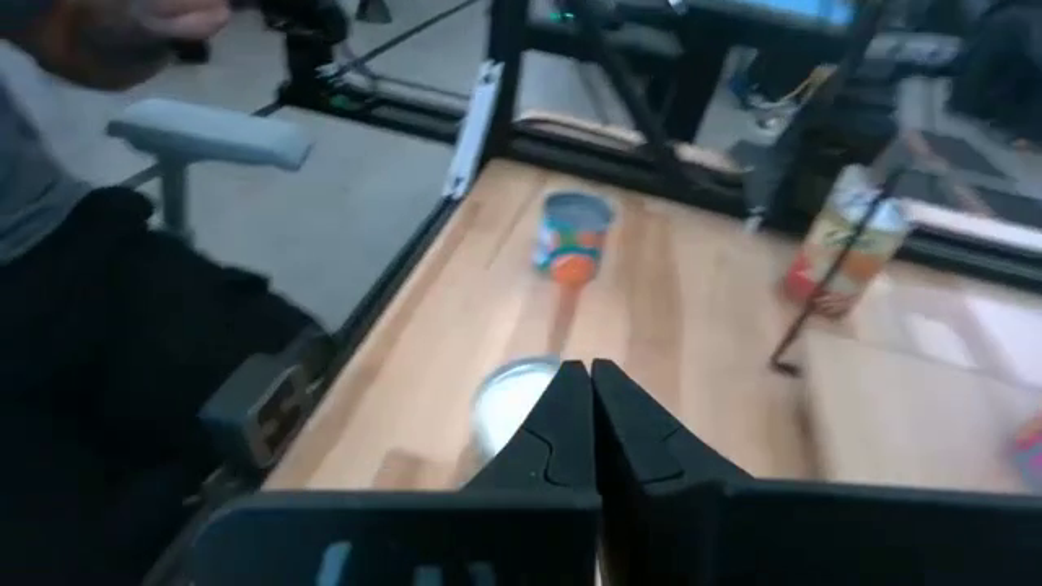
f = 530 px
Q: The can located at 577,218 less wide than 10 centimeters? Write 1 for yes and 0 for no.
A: 1
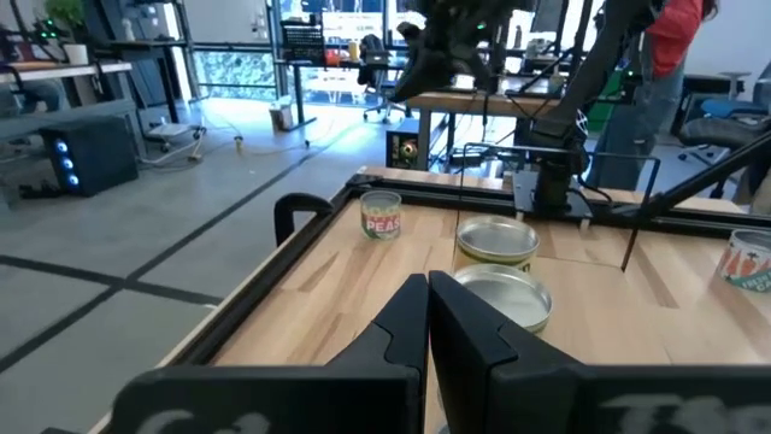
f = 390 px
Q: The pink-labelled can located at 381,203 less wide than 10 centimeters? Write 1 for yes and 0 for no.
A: 1
